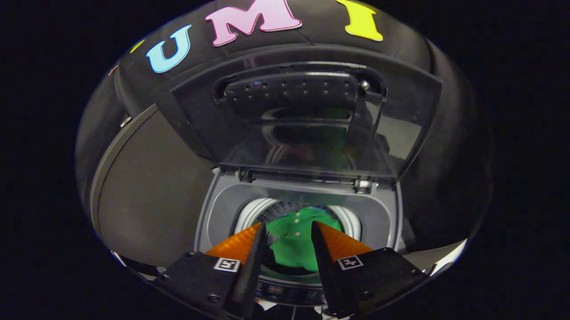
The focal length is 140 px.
Q1. Estimate the distance that separates the top-loading washing machine @ 222,209 and pixel 199,232. No need to be exact.
A1. Roughly 101 mm

Q2. Estimate the distance that separates pixel 193,243 and pixel 299,201. No need to be exact.
A2. Roughly 305 mm

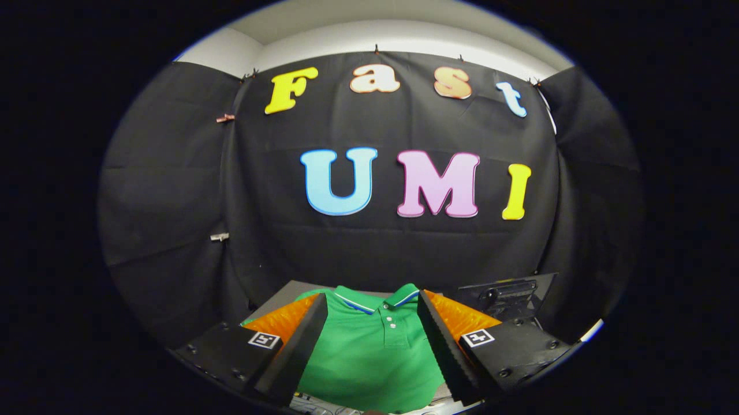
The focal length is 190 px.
Q3. Estimate the distance that separates pixel 326,173 and the grey tabletop @ 283,295. No need to be exact.
A3. Roughly 548 mm

Q4. Estimate the distance that separates pixel 419,181 and pixel 303,121. No need to be exact.
A4. Roughly 589 mm

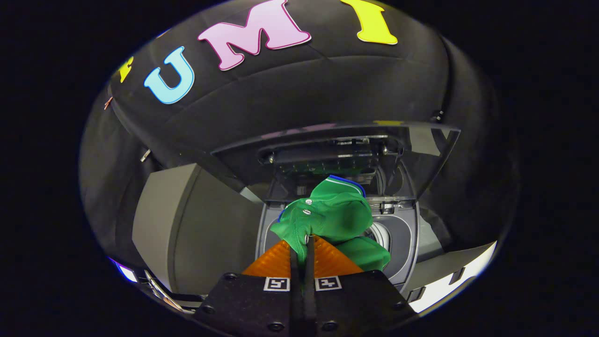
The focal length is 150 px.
Q5. Estimate the distance that separates pixel 340,234 and the green garment @ 337,215. No need to be exact.
A5. Roughly 23 mm

Q6. Estimate the distance that separates pixel 260,175 and pixel 278,151. No need to be exact.
A6. Roughly 83 mm

